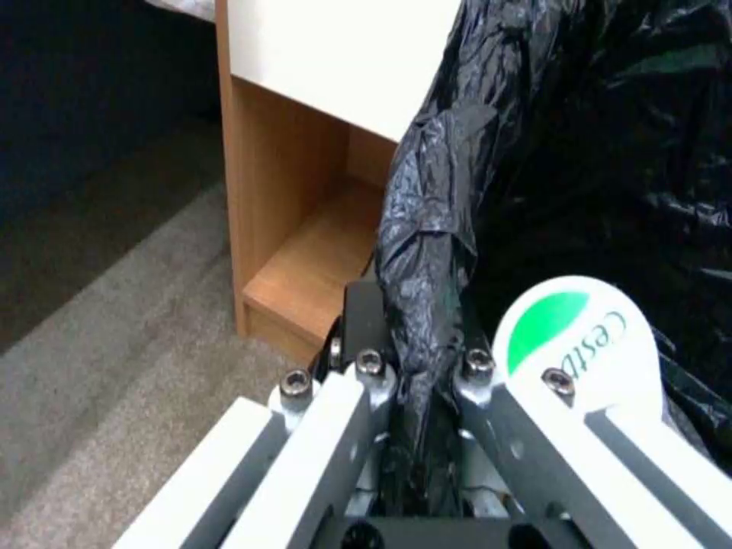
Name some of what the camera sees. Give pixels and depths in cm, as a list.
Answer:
- folded liner [422,344]: 9.2 cm
- black bag [579,136]: 15.6 cm

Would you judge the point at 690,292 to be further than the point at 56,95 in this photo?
No

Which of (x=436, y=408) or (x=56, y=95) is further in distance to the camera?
(x=56, y=95)

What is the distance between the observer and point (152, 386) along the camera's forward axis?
46.9 centimetres

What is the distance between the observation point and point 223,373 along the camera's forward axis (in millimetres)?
496

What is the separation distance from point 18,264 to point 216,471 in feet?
2.29

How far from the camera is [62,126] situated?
34.5cm

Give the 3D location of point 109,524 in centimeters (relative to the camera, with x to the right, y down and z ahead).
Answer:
(-25.8, 19.0, 37.3)

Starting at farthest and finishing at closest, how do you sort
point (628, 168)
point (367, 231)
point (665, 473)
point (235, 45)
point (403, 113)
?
point (367, 231)
point (235, 45)
point (403, 113)
point (628, 168)
point (665, 473)

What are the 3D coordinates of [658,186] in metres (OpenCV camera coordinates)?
(0.129, -0.029, 0.161)

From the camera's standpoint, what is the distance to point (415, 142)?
4.38 inches

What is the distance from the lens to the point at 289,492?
6.4cm

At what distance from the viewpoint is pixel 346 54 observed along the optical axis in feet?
0.86

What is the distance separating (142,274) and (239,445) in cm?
60.1

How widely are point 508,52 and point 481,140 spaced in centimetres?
2.2

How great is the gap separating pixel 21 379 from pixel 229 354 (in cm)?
24.2

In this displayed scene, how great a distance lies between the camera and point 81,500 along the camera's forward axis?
383 mm

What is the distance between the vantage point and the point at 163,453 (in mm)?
422
